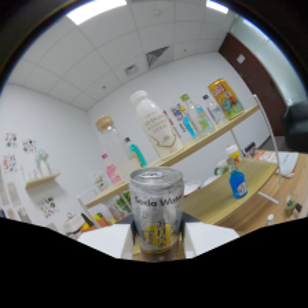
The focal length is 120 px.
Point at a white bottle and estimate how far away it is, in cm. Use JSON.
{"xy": [156, 124], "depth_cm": 21.3}
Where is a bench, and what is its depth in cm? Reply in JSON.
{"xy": [227, 201], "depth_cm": 23.8}
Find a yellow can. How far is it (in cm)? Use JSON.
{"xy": [226, 98], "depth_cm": 20.3}
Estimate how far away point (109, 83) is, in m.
1.758
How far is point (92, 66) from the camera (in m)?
1.166
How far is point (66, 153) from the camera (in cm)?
114.4
